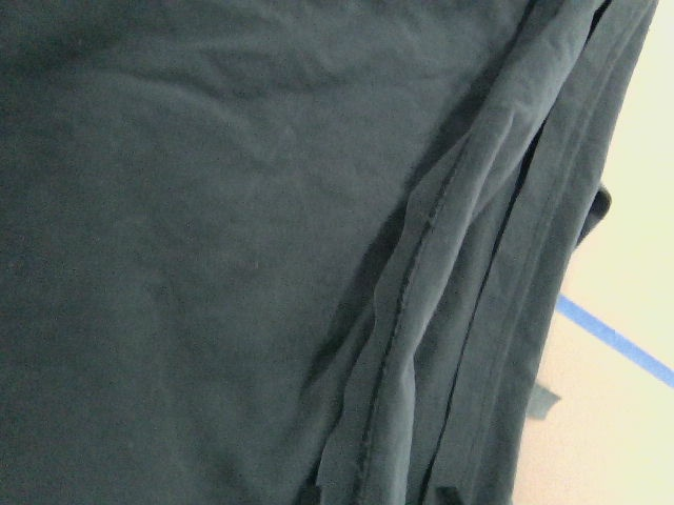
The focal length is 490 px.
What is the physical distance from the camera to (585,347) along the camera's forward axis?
27.5cm

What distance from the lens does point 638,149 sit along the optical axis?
1.025 ft

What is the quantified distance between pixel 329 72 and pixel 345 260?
8.7 cm

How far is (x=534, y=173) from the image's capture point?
25.0 centimetres

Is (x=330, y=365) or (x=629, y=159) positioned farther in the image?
(x=629, y=159)

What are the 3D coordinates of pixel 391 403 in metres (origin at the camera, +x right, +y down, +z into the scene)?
(0.020, 0.058, 0.184)

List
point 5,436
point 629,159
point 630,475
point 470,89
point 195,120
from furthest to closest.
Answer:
point 629,159, point 630,475, point 470,89, point 195,120, point 5,436

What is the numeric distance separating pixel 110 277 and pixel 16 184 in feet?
0.15

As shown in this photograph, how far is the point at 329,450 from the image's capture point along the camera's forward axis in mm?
197

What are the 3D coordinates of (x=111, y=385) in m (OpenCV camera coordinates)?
(-0.082, 0.049, 0.176)

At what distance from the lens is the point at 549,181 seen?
25.0 centimetres

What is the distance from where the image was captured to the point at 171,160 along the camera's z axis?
0.19 meters

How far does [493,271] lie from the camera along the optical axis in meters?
0.24

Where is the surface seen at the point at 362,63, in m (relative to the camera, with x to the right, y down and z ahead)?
(0.012, -0.089, 0.231)

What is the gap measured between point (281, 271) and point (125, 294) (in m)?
0.06

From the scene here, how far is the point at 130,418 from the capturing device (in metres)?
0.18

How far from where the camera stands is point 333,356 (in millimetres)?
207

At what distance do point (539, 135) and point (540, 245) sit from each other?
59 millimetres

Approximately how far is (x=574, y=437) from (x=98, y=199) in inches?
10.33

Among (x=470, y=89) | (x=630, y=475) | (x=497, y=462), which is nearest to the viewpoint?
(x=497, y=462)

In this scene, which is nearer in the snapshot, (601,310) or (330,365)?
(330,365)

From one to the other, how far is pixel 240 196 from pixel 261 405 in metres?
0.09
